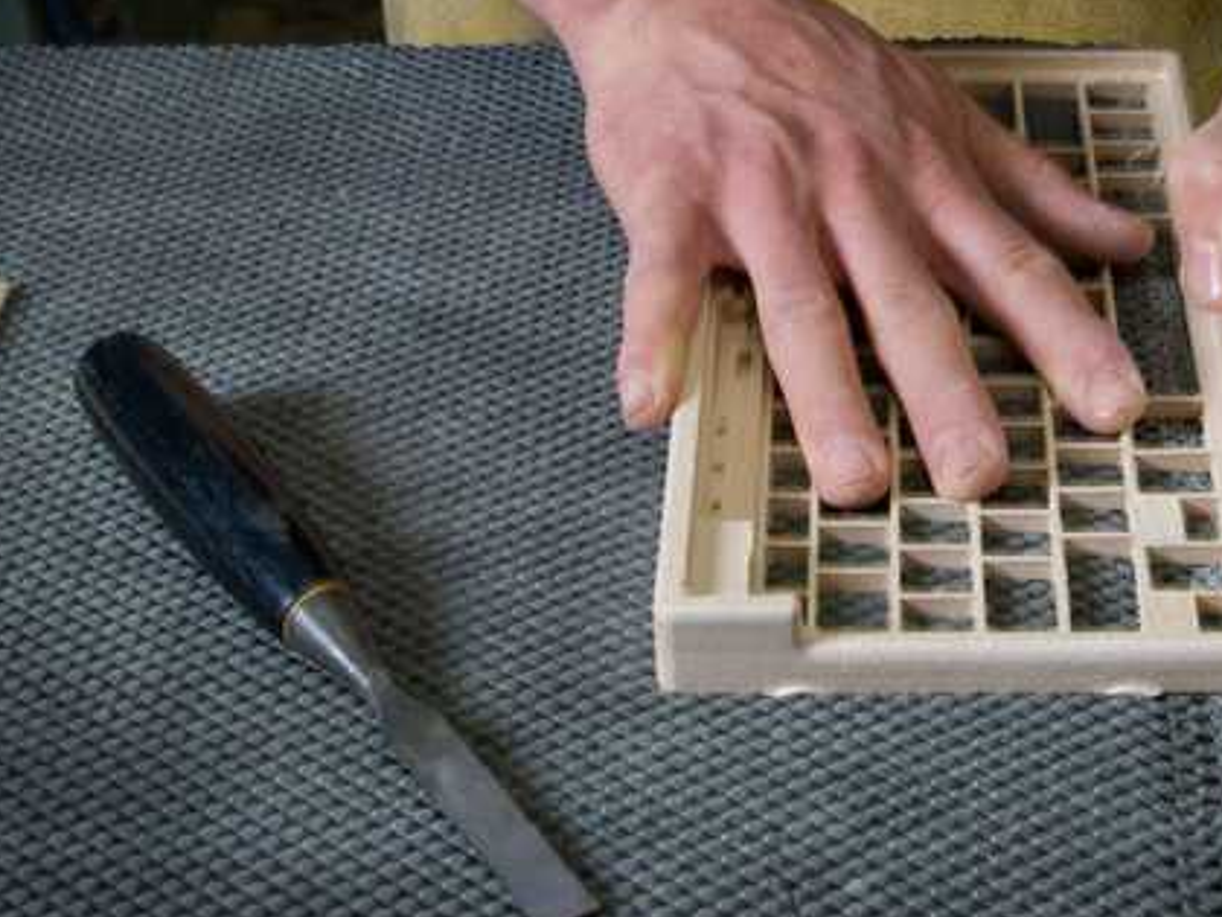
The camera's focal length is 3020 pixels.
The span of the dark blue chisel handle from edge to edge is 3.4 cm.
The range from the camera to the chisel is 89.7 cm.
